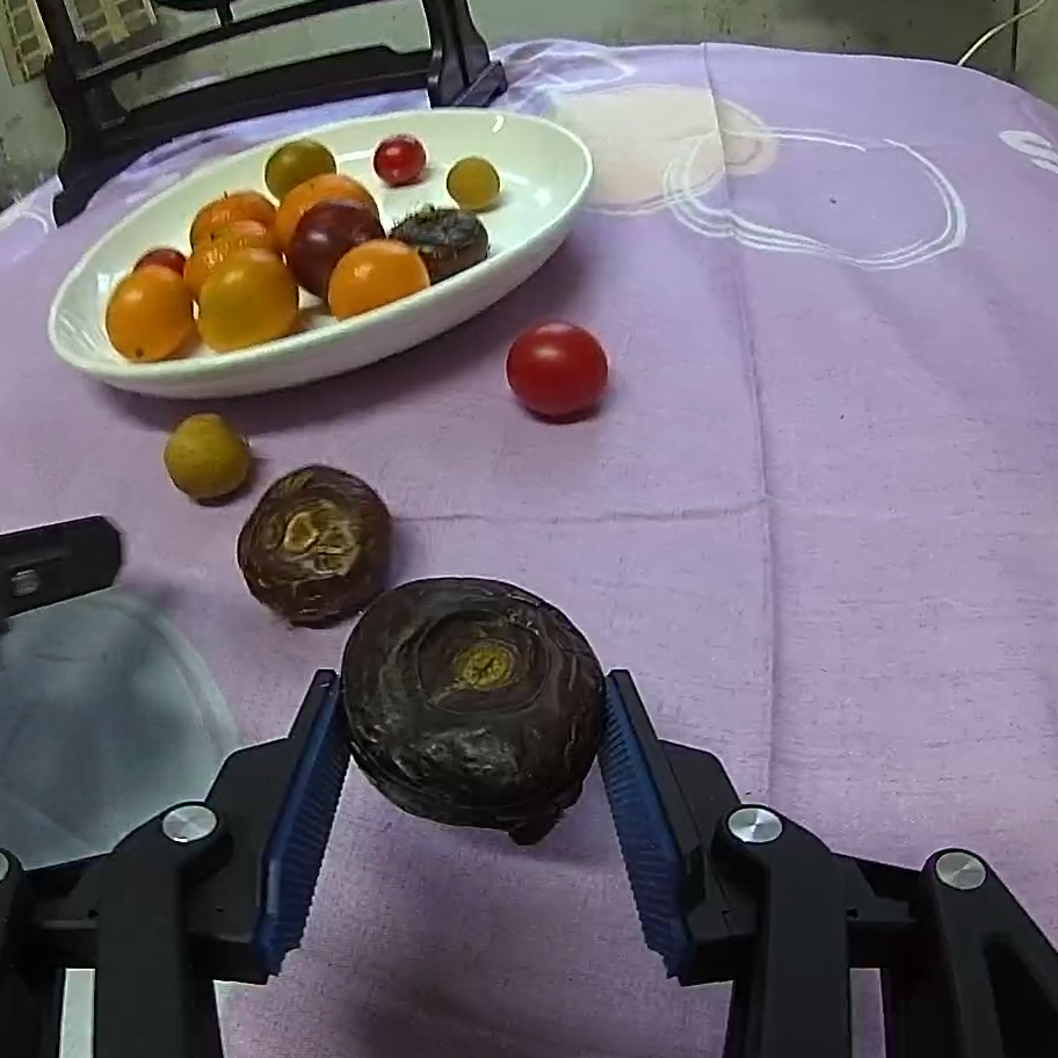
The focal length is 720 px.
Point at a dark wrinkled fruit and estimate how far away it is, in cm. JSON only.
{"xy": [468, 679], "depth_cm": 10.9}
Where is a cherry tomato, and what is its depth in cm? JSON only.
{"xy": [558, 364], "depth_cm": 20.8}
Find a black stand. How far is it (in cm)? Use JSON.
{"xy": [107, 133], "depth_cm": 50.5}
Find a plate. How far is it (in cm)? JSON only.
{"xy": [544, 165], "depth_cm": 30.9}
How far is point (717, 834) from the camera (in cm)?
7.5
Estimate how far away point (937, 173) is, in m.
0.276
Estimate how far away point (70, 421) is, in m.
0.271
